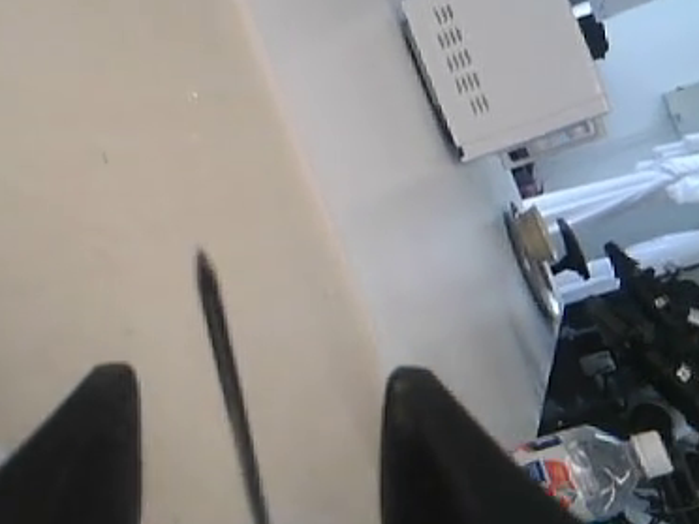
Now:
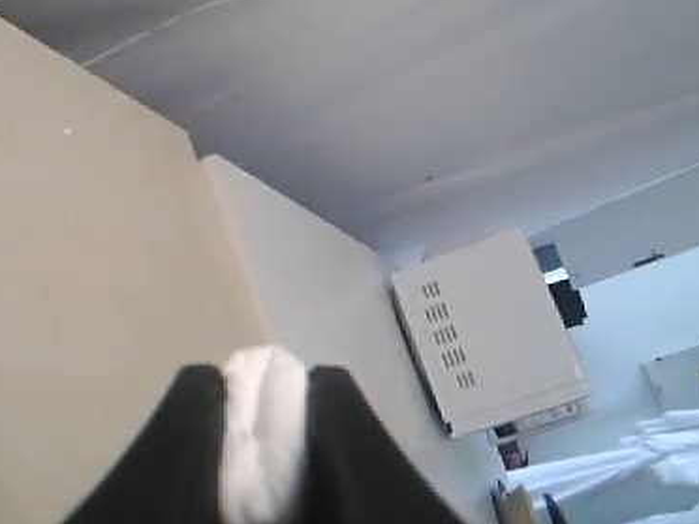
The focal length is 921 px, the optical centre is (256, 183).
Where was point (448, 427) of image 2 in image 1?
[459, 151]
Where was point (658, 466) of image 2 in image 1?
[673, 188]
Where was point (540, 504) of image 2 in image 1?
[553, 228]
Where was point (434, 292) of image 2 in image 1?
[448, 16]
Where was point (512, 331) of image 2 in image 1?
[529, 52]
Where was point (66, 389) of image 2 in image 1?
[13, 95]
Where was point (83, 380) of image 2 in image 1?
[35, 86]
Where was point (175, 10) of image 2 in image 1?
out of view
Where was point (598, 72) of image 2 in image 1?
out of view
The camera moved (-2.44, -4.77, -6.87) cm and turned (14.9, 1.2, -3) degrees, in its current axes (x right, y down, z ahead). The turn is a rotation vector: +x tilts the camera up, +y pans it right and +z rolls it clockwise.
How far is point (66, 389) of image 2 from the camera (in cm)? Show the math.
In image 1: (13, 95)
Lens distortion: small
With the camera's turn undone = (13, 95) rotated by (-14.9, -1.2, 3) degrees = (-11, 323)
Disparity in x = -11 - 66 = -77 px
Pixels from centre = -11 - 256 = -267 px
Depth = (focal length * move right - pixels from centre * move ahead) / disparity = (921 * (-2.44) - (-267) * (-6.87)) / (-77) = (-2247.24 - 1834.29) / (-77) = -4081.53 / (-77) = 53.0 cm
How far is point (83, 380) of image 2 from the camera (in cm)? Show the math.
In image 1: (35, 86)
Lens distortion: small
With the camera's turn undone = (35, 86) rotated by (-14.9, -1.2, 3) degrees = (12, 315)
Disparity in x = 12 - 83 = -71 px
Pixels from centre = 12 - 256 = -244 px
Depth = (focal length * move right - pixels from centre * move ahead) / disparity = (921 * (-2.44) - (-244) * (-6.87)) / (-71) = (-2247.24 - 1676.28) / (-71) = -3923.52 / (-71) = 55.3 cm
